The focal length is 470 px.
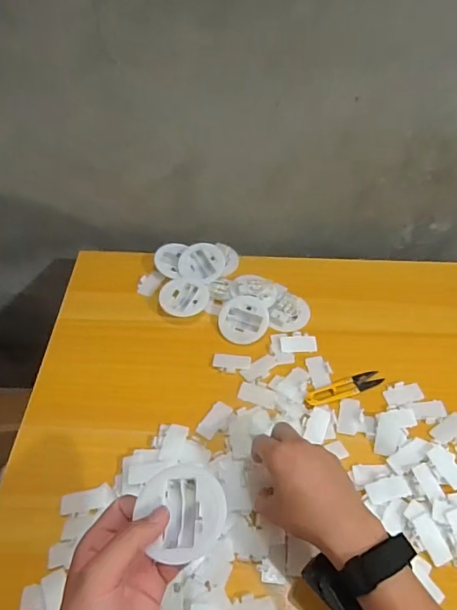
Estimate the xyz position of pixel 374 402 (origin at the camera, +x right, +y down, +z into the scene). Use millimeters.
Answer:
(178, 119, 557)

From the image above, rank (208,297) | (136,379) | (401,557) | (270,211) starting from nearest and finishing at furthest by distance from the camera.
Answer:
(401,557) → (136,379) → (208,297) → (270,211)

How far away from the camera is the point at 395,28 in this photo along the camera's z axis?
0.548 metres

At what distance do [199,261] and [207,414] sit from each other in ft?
0.787

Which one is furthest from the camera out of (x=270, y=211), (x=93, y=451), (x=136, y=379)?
(x=270, y=211)

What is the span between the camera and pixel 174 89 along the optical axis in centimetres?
59.9

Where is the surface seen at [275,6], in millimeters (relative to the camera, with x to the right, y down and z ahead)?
(52, -321, 533)

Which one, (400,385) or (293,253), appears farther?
(293,253)

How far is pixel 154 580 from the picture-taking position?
0.333 meters

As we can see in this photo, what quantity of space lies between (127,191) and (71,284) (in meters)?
0.160

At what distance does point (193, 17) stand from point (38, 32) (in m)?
0.177

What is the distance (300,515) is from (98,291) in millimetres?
435

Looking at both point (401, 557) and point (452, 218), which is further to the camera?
point (452, 218)

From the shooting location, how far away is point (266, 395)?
0.566m

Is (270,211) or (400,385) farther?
(270,211)

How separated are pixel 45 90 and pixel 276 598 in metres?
0.633

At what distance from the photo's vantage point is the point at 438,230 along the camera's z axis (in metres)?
0.737

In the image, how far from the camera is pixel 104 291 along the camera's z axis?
0.684m

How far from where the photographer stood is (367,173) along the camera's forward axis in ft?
2.222

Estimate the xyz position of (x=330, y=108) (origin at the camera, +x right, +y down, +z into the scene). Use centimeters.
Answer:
(13.0, -24.7, 60.9)

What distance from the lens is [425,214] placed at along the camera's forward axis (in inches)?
28.38

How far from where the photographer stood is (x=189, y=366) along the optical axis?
1.968 feet

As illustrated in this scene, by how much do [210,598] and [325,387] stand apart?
270 millimetres
